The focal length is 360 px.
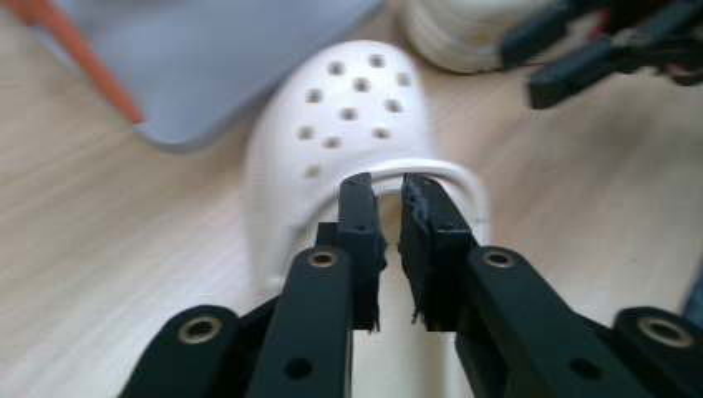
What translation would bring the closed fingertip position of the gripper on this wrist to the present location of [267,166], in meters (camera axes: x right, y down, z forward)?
(-0.052, -0.018, 0.070)

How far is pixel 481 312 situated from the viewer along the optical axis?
0.221 ft

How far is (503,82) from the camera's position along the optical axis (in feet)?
1.011

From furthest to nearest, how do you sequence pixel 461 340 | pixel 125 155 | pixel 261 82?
pixel 261 82
pixel 125 155
pixel 461 340

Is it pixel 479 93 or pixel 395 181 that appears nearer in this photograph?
pixel 395 181

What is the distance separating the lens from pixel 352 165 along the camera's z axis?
0.509 feet

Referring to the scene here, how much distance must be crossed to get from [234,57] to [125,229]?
0.460ft

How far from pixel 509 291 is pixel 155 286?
19.2 centimetres

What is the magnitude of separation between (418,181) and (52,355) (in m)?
0.198

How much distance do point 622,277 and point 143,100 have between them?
0.345 m

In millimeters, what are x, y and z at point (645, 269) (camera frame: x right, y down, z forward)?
(210, 50, 254)

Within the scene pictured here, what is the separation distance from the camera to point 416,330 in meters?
0.210

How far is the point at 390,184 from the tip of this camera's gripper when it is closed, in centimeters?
3.0

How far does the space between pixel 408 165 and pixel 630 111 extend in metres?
0.298

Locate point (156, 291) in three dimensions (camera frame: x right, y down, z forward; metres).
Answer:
(-0.106, 0.050, 0.195)

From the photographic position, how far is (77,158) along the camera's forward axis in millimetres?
218

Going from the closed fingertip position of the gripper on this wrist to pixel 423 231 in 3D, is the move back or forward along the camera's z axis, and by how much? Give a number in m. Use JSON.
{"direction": "back", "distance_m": 0.026}

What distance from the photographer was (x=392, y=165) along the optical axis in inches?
5.46

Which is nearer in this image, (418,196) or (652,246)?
(418,196)

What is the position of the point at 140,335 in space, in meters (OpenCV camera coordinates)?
(-0.110, 0.071, 0.185)

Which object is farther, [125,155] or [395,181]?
[125,155]

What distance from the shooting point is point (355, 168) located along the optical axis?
147mm

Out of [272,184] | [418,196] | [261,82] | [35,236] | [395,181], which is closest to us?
[418,196]

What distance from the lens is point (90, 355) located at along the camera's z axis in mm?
178

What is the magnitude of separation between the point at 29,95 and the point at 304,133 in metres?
0.192

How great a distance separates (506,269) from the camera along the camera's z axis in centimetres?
7.1

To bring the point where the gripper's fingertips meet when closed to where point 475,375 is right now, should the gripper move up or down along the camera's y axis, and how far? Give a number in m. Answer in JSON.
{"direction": "down", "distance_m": 0.032}
